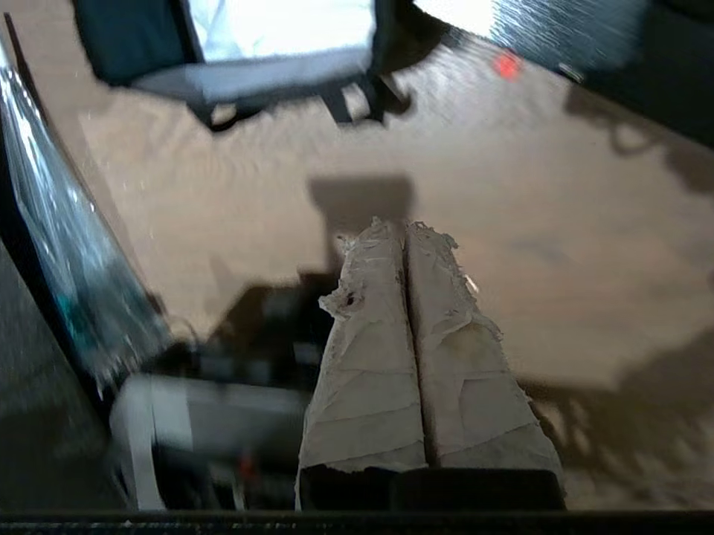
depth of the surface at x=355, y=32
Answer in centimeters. About 53.5 cm from the camera.
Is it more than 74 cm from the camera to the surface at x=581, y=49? nope
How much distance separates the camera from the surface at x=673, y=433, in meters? Close to 0.654 m.
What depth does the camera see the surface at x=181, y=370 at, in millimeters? The camera is 547 mm from the surface at x=181, y=370.
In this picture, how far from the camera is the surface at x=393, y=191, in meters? Maybe 0.618 m.
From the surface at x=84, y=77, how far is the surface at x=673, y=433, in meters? It's about 0.969 m.
